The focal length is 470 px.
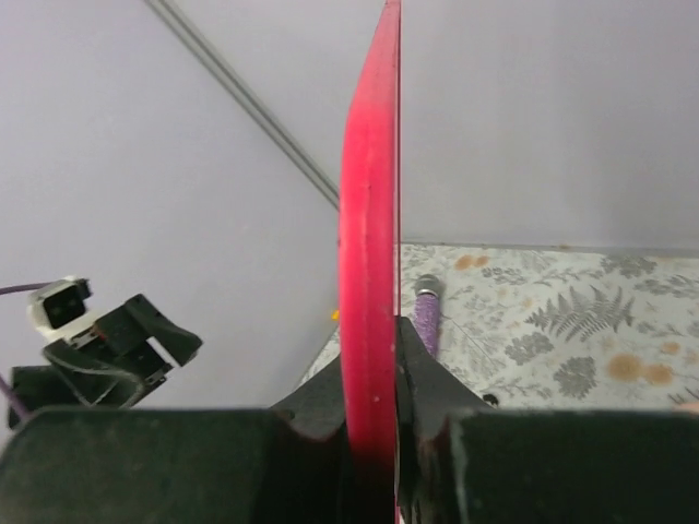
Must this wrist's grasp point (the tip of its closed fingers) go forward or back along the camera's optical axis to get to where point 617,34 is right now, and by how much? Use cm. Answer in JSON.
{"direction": "forward", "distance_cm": 30.4}

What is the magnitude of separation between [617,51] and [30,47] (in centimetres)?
85.0

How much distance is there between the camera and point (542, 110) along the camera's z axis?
0.58 m

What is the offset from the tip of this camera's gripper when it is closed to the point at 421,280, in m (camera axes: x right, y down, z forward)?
(0.123, 0.014, 0.724)

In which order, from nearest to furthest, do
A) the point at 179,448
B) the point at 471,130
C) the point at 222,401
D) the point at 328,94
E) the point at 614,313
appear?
the point at 179,448 < the point at 614,313 < the point at 471,130 < the point at 328,94 < the point at 222,401

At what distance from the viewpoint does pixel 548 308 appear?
69.5 centimetres

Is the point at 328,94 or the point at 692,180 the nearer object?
the point at 692,180

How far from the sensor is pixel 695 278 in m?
0.57

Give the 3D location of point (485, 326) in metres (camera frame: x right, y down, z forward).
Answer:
(0.223, 0.106, 0.756)

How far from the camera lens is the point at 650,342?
1.826 ft

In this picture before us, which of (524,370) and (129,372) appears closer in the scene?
(129,372)

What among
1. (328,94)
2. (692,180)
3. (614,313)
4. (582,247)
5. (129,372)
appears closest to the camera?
(129,372)

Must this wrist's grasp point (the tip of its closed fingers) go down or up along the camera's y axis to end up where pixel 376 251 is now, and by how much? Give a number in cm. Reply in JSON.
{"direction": "up", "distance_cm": 2.1}

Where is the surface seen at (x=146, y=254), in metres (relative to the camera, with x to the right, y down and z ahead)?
(-0.371, -0.013, 0.902)

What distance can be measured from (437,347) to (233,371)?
0.46 metres

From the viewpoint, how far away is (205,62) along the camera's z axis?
93.0 centimetres

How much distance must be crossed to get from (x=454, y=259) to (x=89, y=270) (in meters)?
0.67

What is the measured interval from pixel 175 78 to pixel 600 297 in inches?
32.68

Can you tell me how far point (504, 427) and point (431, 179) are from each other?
831 millimetres

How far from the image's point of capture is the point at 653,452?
0.03m

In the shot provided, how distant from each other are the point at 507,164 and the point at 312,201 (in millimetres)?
508

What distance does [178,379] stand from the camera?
3.114ft

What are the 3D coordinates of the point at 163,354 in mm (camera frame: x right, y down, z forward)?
(-258, 129, 680)

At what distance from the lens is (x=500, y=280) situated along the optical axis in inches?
31.73

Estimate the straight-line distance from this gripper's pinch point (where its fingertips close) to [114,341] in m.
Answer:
0.48

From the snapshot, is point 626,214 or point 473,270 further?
point 473,270

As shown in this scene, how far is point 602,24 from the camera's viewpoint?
1.489ft
